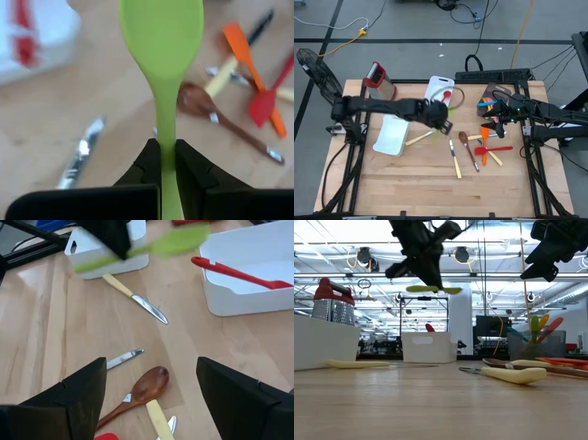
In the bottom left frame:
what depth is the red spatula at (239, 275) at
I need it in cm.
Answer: approximately 32.3 centimetres
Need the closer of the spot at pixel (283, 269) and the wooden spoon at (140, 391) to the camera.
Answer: the wooden spoon at (140, 391)
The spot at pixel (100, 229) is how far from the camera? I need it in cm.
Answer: approximately 22.1 centimetres
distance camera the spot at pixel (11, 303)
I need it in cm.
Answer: approximately 52.6 centimetres
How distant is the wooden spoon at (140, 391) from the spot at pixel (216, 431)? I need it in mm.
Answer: approximately 114 millimetres
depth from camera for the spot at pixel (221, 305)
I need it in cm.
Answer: approximately 34.0 centimetres
